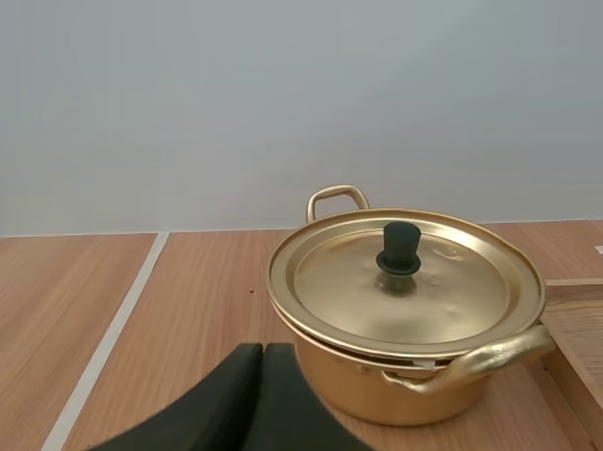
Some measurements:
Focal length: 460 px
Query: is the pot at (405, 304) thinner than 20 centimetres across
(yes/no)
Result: Yes.
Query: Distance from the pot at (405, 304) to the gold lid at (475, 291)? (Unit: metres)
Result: Around 0.05 metres.
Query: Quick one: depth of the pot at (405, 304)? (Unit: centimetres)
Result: Around 25 centimetres.
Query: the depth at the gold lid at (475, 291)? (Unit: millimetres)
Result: Around 267 millimetres.
